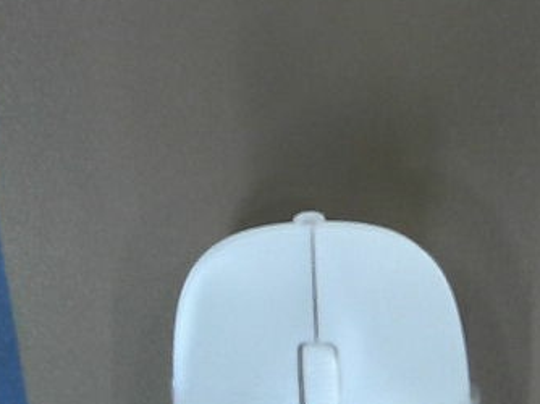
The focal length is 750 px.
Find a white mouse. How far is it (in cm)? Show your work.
Position in the image: (324, 367)
Edge pixels: (175, 345), (464, 345)
Size in the image = 464 - 175 = 289 px
True size ~ 5.4 cm
Depth = focal length * true size / size in the image = 750 * 5.4 / 289 = 14.0 cm
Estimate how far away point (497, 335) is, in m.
0.16
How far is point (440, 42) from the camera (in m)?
0.14
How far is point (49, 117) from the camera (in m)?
0.15
